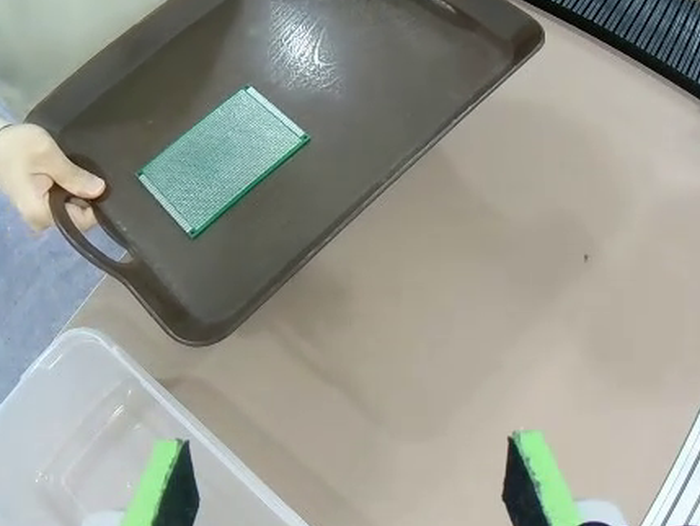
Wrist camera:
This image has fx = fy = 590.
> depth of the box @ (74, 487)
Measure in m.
0.518 meters from the camera.
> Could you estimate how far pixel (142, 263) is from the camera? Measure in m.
It's about 0.450 meters away.
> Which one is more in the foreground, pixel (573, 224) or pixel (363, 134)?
Pixel (363, 134) is closer to the camera.
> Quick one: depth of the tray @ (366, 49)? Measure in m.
It's 0.509 meters away.
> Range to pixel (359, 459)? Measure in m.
I'd estimate 0.517 meters.
